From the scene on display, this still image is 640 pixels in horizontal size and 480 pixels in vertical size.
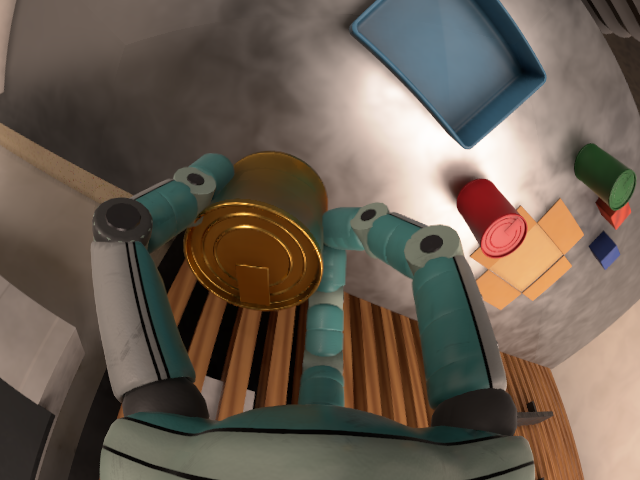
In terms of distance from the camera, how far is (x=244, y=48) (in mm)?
259

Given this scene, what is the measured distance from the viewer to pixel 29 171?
123.8 cm

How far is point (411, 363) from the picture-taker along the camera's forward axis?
1240 millimetres

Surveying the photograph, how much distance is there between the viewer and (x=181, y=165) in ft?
1.146

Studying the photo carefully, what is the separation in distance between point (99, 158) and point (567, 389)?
3972 mm

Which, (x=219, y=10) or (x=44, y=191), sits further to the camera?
(x=44, y=191)

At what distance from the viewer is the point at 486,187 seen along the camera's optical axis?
0.329m

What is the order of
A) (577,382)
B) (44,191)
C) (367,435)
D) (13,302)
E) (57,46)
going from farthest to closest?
(577,382) → (44,191) → (13,302) → (57,46) → (367,435)

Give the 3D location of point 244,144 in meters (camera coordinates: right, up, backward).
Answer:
(-0.093, 0.117, -0.333)

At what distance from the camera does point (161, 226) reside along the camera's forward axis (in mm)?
76

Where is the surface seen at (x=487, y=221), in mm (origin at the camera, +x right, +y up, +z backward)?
(194, 21, -295)

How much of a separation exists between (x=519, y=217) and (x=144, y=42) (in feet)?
1.620

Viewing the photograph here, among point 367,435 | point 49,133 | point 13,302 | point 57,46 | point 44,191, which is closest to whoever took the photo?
point 367,435

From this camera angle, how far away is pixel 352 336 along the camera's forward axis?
128.4 centimetres

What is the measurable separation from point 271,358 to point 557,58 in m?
1.044

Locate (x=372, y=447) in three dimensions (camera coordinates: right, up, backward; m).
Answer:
(0.005, -0.021, -0.024)

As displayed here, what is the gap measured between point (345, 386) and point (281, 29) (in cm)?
106.7

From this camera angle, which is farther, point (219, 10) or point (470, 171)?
point (470, 171)

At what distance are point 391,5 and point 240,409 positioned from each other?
94.8 centimetres

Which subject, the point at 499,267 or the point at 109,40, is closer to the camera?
the point at 109,40

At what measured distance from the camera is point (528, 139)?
0.997 feet

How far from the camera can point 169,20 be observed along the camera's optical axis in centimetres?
23.0

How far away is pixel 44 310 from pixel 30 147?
1508 mm
